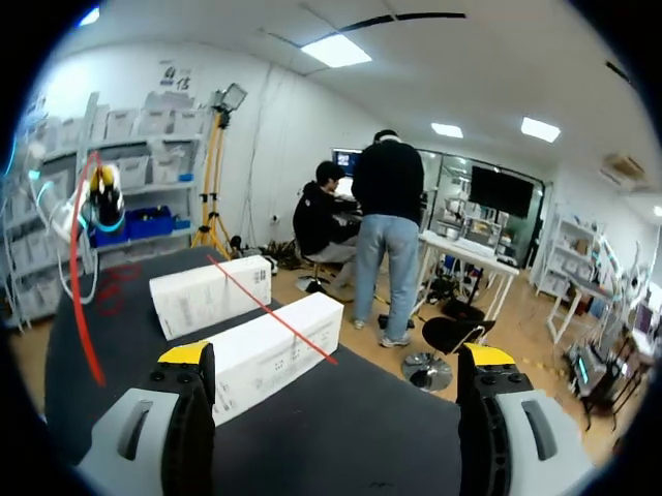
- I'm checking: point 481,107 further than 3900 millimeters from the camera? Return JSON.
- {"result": false}
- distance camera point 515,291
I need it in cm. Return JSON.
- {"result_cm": 267.2}
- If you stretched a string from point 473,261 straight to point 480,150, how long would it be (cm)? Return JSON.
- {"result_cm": 443.0}
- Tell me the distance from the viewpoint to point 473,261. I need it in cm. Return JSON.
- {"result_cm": 140.1}
